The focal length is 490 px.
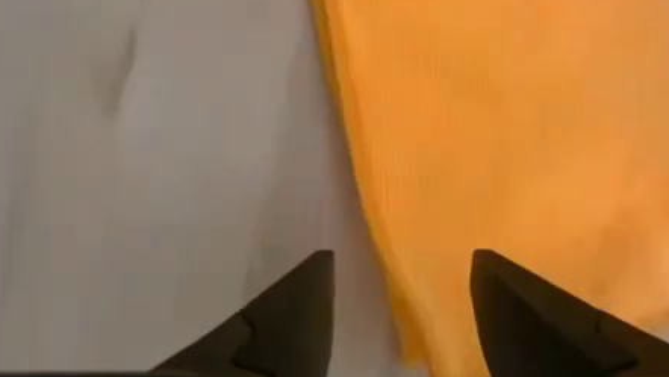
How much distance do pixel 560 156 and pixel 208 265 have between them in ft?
0.40

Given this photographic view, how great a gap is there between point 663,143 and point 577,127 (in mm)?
37

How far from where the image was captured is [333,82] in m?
0.16

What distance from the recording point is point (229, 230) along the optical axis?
14.8 cm

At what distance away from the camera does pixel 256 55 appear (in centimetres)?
15.4

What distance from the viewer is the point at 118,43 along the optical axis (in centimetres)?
14.8

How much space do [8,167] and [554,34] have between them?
0.18 m

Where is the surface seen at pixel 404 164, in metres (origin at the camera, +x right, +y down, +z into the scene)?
(0.023, -0.008, 0.158)

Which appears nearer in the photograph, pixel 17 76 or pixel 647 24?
pixel 17 76

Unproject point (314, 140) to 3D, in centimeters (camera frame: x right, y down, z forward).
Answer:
(-0.6, -1.5, 15.5)

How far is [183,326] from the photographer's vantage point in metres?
0.14

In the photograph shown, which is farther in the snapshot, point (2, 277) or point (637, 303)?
point (637, 303)

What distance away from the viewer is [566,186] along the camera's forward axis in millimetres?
168

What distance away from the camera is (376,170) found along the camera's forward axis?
0.513ft

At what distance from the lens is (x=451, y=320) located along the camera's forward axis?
154mm

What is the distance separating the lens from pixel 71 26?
5.74 inches

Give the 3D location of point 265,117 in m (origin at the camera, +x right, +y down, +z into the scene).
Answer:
(-0.021, -0.022, 0.153)

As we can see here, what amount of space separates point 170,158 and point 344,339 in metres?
0.07

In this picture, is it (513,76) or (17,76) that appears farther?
(513,76)

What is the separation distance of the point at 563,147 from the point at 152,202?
0.14 metres

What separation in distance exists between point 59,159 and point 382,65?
99 millimetres
